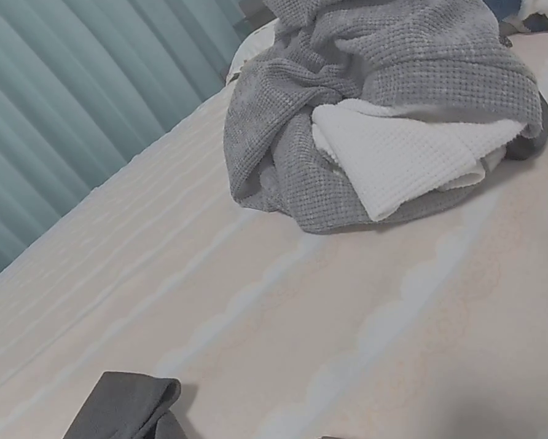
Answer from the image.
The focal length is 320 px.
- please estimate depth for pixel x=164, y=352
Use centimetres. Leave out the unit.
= 16.7
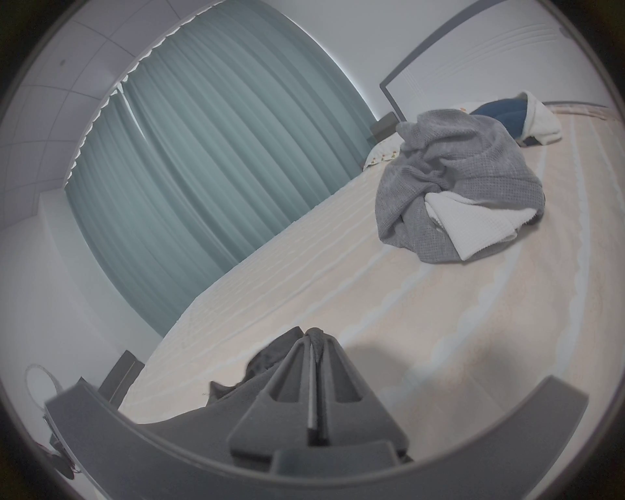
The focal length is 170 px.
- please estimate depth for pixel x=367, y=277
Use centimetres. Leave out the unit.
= 21.8
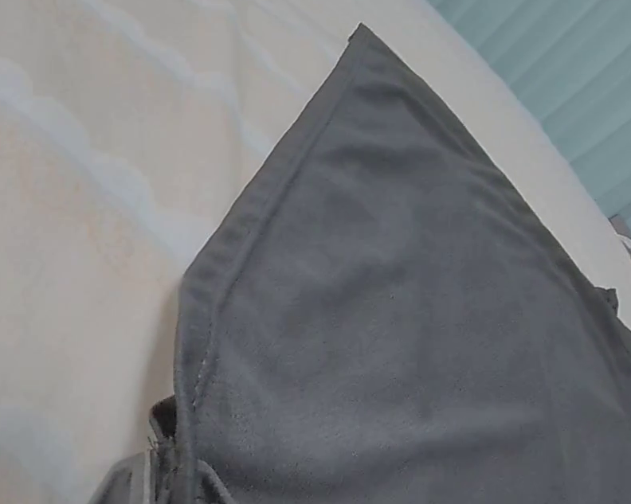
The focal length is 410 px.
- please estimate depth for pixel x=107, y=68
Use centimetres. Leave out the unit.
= 14.1
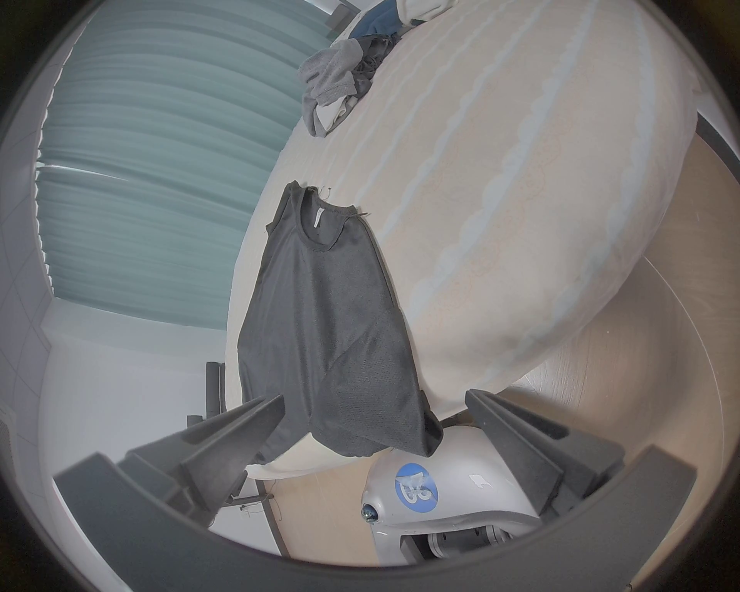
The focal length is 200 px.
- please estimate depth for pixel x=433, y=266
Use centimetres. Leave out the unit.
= 14.1
